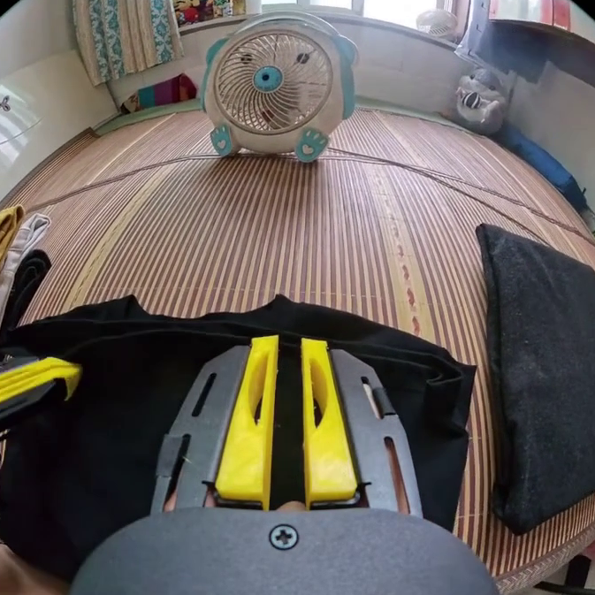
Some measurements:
Input: More than 80 centimeters between the camera and the spot at pixel (324, 171)? (yes/no)
Output: no
Input: Could you tell me how far apart the spot at pixel (324, 171) and the spot at pixel (408, 347) really are?
Output: 38.5 centimeters
Input: how about the spot at pixel (205, 141), is it farther than 40 centimeters from the camera
(yes/no)
Output: yes
Input: What distance is the spot at pixel (229, 543) from the camera at?
Output: 3.3 centimeters
Input: Let me know the depth of the spot at pixel (482, 186).
Output: 50.5 centimeters
Input: Tell me how much more distant the spot at pixel (319, 188) is than the spot at pixel (408, 347).
Output: 19.8 centimeters
